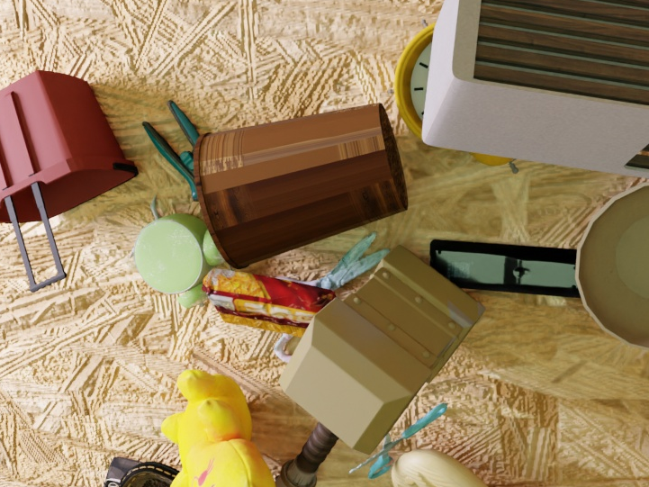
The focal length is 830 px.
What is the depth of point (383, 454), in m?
0.811
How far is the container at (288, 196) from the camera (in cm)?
76.5
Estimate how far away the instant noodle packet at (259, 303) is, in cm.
80.4
